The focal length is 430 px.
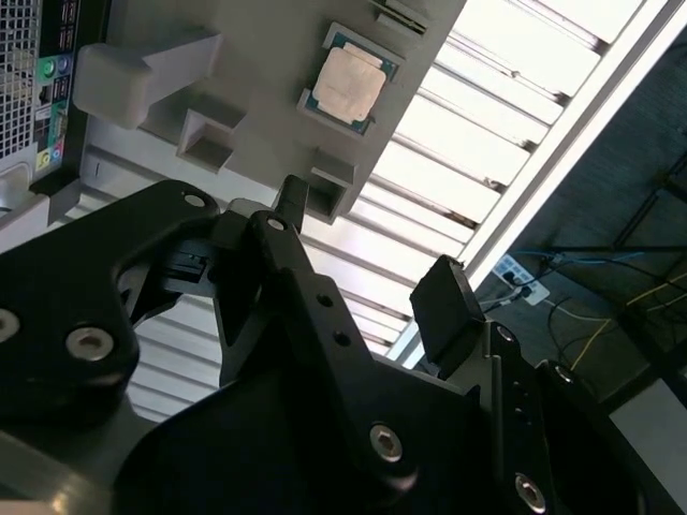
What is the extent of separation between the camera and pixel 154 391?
509 millimetres

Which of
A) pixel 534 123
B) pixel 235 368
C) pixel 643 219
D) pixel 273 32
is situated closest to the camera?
pixel 235 368

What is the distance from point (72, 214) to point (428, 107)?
1.076ft

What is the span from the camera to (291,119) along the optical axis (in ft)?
1.071

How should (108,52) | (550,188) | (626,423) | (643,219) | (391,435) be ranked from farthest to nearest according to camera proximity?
(626,423), (643,219), (550,188), (108,52), (391,435)

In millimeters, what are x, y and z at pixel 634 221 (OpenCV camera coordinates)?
(863, -100, 1238)

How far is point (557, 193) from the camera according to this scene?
48.10 inches

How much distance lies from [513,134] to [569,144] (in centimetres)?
4.5

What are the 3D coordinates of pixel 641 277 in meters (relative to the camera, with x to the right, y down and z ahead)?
(0.952, 0.070, 1.337)

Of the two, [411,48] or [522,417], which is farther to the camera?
[411,48]

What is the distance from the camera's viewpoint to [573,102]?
316 mm

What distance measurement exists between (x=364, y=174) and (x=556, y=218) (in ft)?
3.631

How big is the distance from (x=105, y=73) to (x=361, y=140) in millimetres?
182

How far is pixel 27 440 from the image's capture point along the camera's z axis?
51 mm

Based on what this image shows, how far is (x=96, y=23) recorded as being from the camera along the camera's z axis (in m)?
0.288

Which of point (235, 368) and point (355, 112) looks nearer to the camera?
point (235, 368)

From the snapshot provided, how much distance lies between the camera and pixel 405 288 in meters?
0.415

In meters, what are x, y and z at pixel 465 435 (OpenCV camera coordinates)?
(0.024, 0.034, 0.081)

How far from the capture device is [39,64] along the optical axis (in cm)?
26.6

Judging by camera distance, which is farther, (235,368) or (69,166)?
(69,166)

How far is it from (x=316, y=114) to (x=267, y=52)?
0.179 feet

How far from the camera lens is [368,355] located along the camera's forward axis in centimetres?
7.8

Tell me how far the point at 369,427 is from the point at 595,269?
1.486 metres
